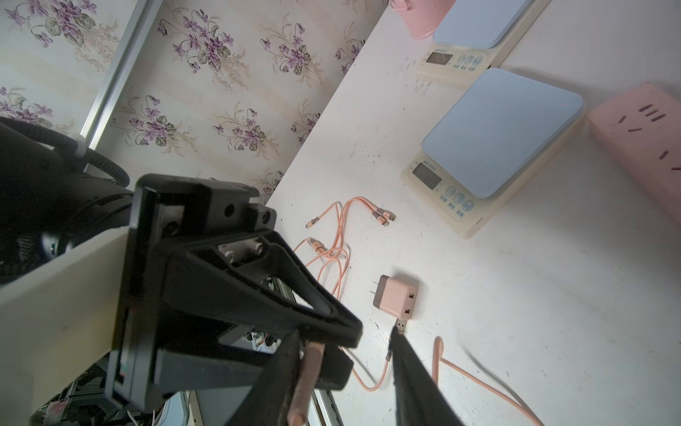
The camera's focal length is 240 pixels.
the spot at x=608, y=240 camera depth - 208 mm
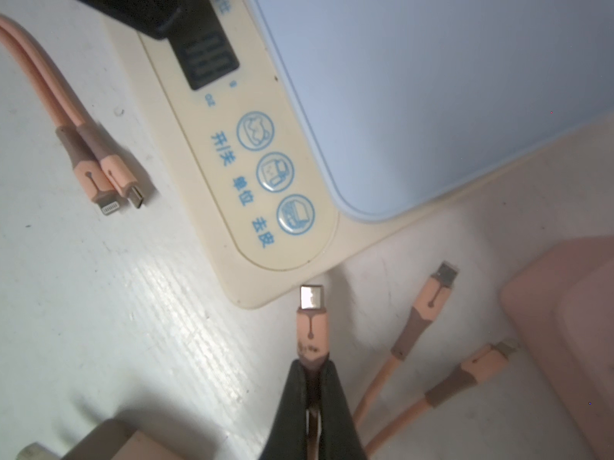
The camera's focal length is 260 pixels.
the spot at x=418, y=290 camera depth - 101 mm
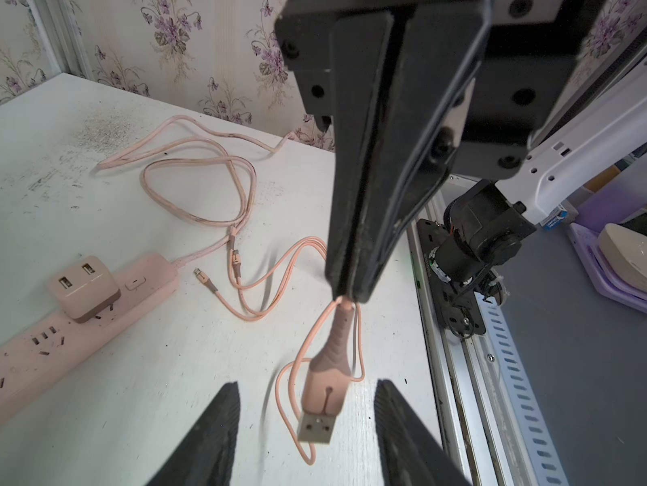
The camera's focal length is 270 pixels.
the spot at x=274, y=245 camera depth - 395 mm
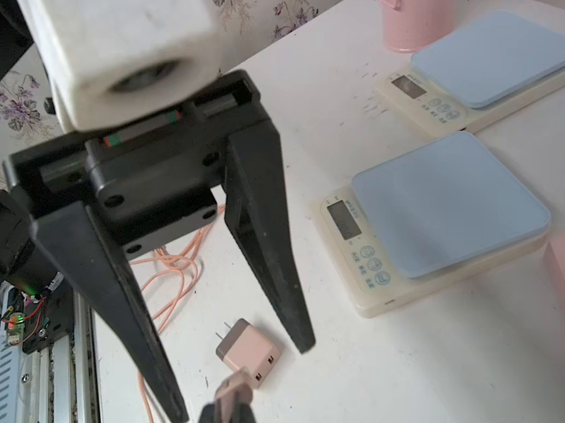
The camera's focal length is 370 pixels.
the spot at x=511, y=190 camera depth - 357 mm
